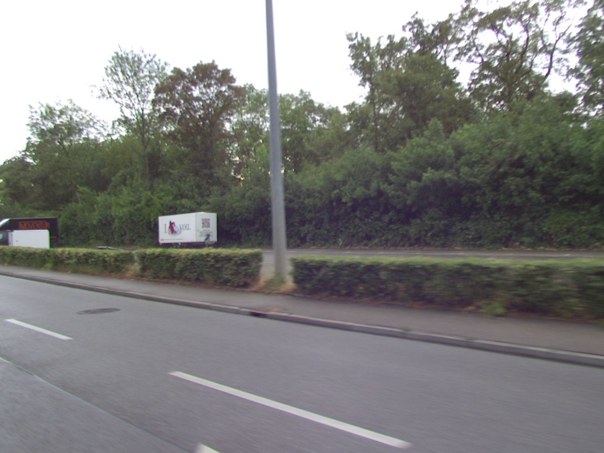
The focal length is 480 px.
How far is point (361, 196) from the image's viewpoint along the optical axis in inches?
1136

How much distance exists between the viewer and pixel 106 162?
6292cm

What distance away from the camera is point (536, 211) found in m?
22.5

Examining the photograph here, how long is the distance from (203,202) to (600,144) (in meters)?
32.6

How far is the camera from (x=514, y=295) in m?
7.45

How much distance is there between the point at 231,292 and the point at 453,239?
17.5m

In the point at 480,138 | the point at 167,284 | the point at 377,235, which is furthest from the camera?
the point at 377,235

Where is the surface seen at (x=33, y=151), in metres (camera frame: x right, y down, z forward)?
(-32.42, -8.79, 59.87)

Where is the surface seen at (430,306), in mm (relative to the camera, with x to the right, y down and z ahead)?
(2268, 1369, 8392)

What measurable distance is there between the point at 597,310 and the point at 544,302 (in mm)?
700

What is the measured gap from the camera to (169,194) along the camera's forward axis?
47698 mm

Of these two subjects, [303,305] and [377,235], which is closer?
[303,305]

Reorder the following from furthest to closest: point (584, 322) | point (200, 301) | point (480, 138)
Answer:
point (480, 138) → point (200, 301) → point (584, 322)

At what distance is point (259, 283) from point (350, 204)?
1844cm

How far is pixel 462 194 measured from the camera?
26230 mm

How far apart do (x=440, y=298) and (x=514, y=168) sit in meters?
16.6

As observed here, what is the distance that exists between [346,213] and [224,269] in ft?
62.6

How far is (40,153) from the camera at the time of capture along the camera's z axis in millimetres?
59942

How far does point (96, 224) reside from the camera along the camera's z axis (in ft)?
165

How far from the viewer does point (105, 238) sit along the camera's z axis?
51452 mm

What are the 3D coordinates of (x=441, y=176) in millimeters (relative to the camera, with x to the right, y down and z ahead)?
(7271, -2520, 24804)

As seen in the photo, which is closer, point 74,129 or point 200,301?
point 200,301

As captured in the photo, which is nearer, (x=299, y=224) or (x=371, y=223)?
(x=371, y=223)
